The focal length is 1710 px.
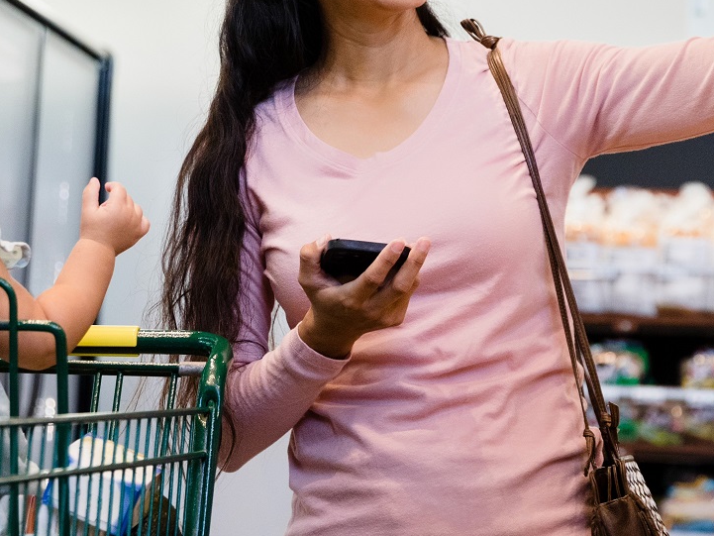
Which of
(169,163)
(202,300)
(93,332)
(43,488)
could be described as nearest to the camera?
(43,488)

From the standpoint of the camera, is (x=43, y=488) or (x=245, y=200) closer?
(x=43, y=488)

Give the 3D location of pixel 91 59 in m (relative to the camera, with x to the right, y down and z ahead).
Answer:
(-0.86, -0.67, 5.52)

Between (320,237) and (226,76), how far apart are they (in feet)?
1.02

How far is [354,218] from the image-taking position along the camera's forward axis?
1.83 metres

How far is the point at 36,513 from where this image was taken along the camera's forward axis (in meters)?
1.33

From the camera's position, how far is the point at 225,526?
208 inches

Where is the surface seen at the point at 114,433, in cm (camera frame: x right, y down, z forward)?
(-19, 13, 136)

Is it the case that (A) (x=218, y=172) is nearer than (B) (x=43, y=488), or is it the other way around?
(B) (x=43, y=488)

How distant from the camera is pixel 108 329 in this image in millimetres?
1583

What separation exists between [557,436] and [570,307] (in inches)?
5.2

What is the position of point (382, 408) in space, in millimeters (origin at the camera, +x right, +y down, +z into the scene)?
(26, 144, 1772)

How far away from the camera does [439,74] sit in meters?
1.94

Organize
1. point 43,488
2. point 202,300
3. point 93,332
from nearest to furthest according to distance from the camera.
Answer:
point 43,488
point 93,332
point 202,300

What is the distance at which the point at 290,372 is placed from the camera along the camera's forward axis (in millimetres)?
1744

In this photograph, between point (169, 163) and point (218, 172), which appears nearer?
point (218, 172)

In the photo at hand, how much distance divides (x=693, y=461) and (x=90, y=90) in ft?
7.42

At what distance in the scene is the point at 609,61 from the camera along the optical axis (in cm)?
185

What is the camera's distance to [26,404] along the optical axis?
522 centimetres

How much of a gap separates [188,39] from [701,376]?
2040 millimetres

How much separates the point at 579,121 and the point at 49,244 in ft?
12.2

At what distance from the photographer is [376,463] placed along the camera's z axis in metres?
1.75

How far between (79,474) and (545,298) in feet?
2.26
